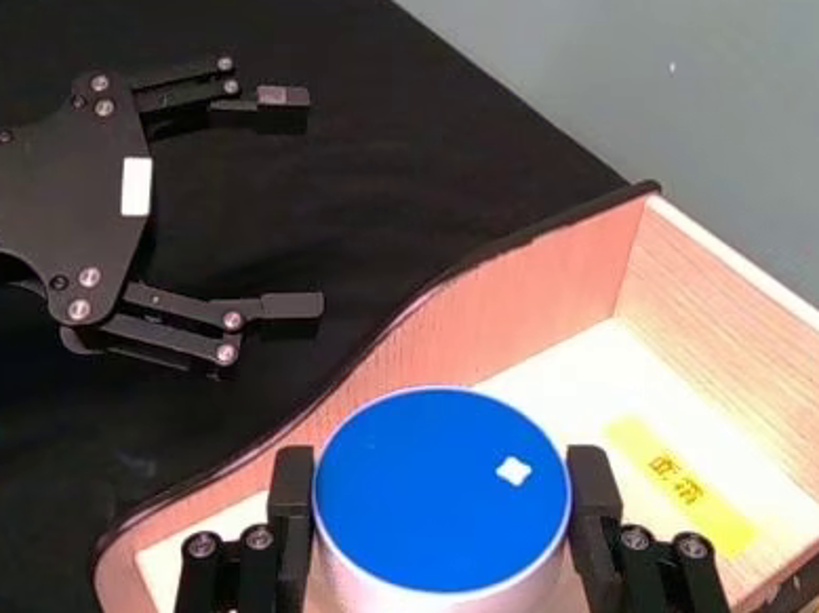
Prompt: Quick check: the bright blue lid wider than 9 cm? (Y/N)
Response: N

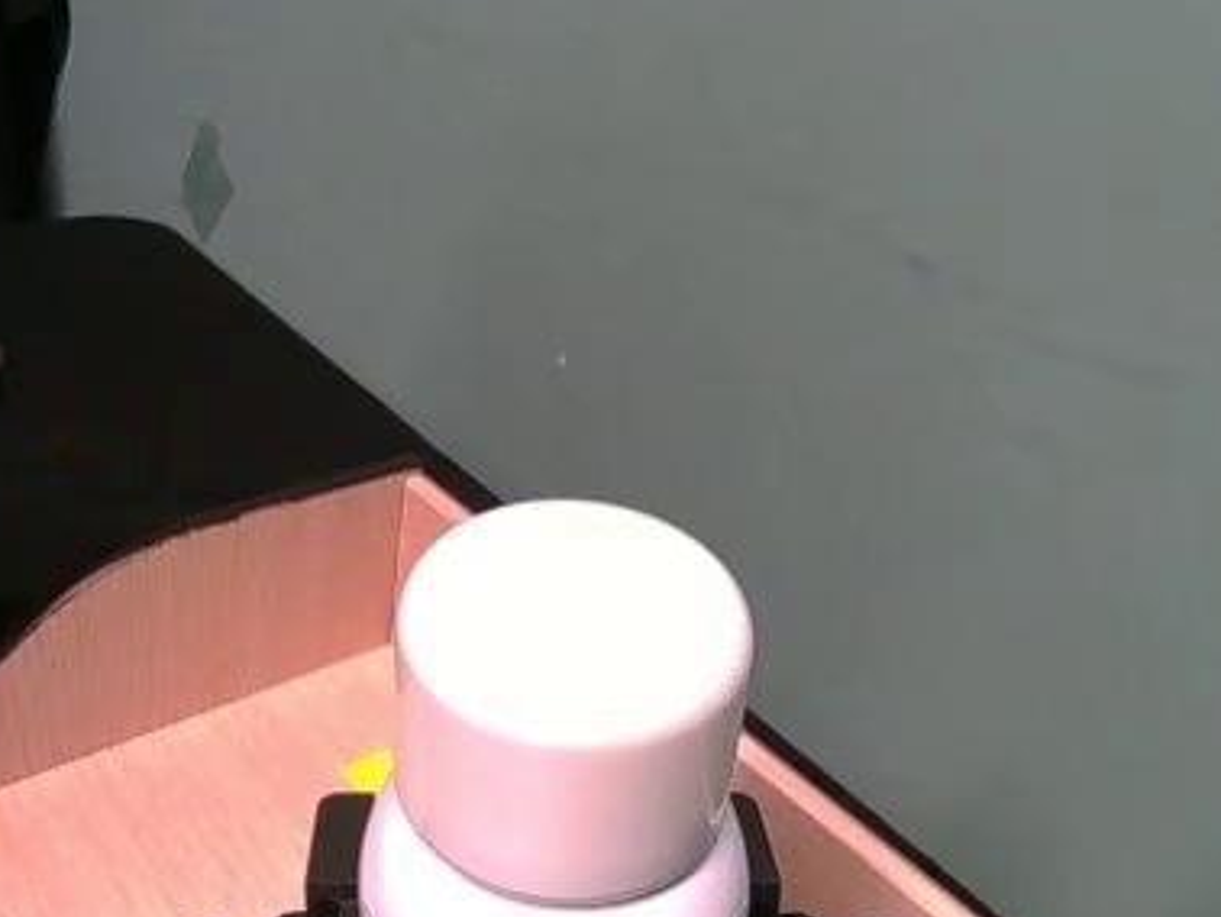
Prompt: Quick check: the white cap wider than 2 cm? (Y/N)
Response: Y

